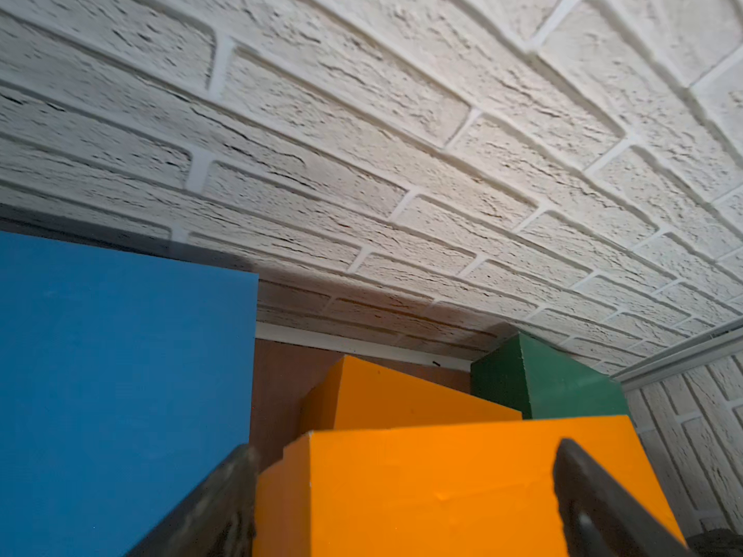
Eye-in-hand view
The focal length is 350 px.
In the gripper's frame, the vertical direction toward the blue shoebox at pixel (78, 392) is down.
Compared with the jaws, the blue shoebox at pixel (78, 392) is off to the left.
